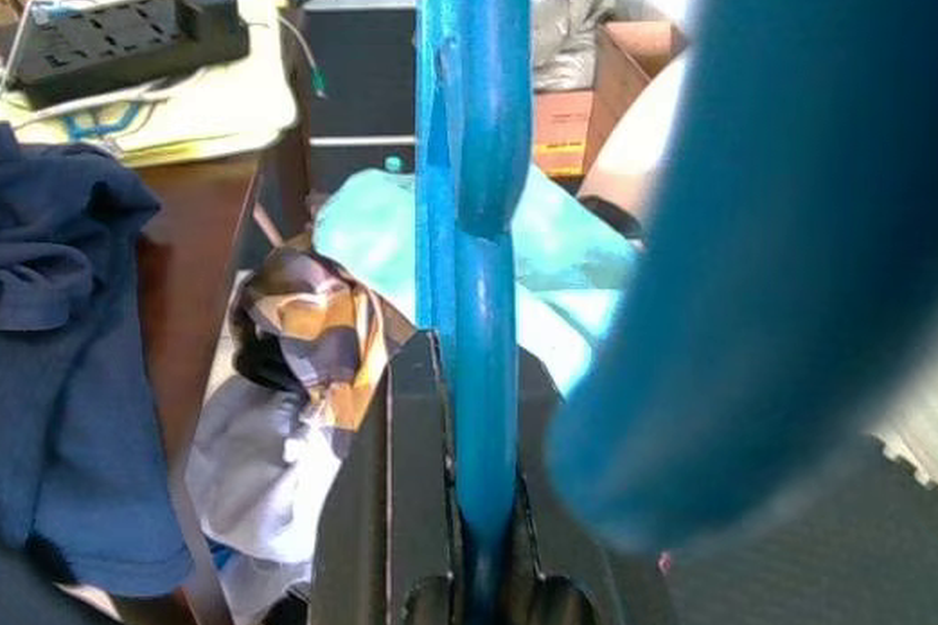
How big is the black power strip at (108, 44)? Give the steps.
Actual span: about 18.8 cm
Edges: (10, 68), (237, 14)
Span in pixels = sqrt((237 - 10)^2 + (68 - 14)^2) = 233 px
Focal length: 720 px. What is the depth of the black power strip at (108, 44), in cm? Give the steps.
Depth = focal length * actual span / span in pixels = 720 * 18.8 / 233 = 58.1 cm
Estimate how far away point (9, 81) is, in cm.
57.2
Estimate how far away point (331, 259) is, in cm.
59.9
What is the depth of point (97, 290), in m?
0.413
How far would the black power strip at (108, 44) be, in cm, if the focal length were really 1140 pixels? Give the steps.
Depth = focal length * actual span / span in pixels = 1140 * 18.8 / 233 = 92.0 cm
